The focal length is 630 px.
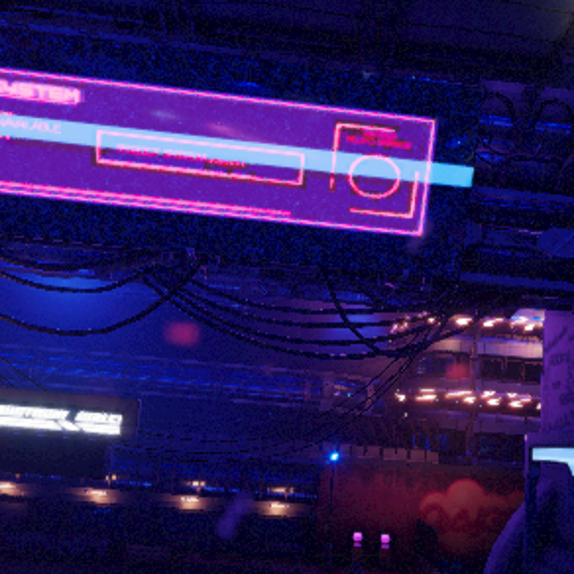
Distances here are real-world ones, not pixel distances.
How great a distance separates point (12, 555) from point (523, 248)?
93.4ft

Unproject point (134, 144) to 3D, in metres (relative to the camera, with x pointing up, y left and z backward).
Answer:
(3.04, 3.29, -14.71)

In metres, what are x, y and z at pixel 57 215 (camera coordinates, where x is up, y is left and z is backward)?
(1.49, 5.05, -14.87)

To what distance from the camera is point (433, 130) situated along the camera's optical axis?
1445cm

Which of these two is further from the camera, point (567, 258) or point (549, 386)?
point (549, 386)

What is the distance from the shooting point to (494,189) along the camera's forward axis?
15.2 metres

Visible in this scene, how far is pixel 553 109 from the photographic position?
50.8ft

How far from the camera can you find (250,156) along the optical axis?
14.6 meters

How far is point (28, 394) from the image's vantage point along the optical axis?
515 inches

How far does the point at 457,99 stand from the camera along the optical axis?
14.4 meters

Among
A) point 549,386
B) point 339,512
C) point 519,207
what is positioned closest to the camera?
point 519,207

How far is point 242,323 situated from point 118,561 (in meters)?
31.0

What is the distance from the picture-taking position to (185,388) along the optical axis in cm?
3518

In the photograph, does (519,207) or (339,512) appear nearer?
(519,207)

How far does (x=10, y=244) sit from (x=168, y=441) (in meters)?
22.7

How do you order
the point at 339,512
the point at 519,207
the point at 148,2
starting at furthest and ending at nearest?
1. the point at 339,512
2. the point at 519,207
3. the point at 148,2

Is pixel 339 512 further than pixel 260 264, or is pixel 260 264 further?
pixel 339 512

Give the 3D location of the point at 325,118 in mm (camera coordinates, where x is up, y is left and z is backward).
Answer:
(3650, -928, -14516)

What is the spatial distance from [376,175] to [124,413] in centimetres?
757

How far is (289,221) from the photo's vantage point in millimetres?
14693

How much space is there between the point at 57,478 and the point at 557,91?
32438 millimetres

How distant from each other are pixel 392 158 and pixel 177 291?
20.0 ft

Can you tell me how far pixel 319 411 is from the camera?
37084 mm
